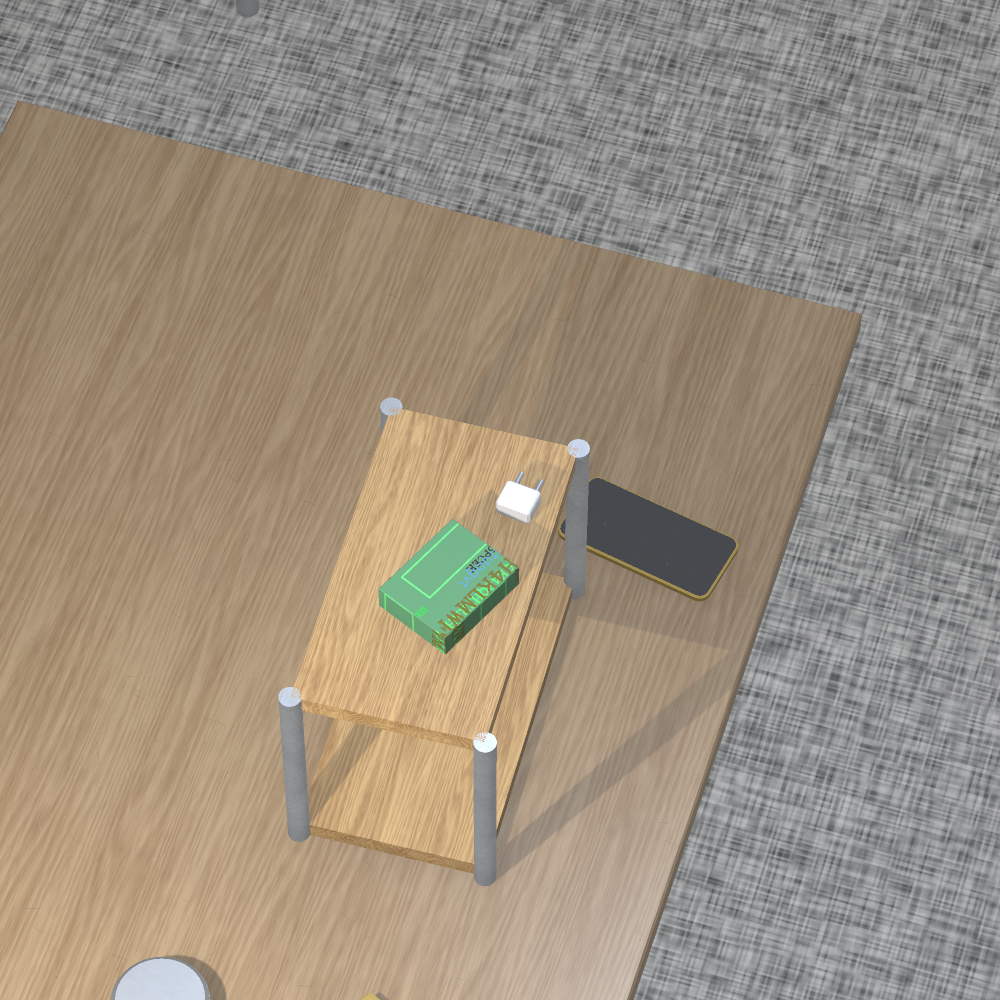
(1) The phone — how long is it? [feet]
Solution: Around 0.5 feet.
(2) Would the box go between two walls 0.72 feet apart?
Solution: Yes.
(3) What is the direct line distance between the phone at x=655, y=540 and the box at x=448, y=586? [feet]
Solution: Around 1.2 feet.
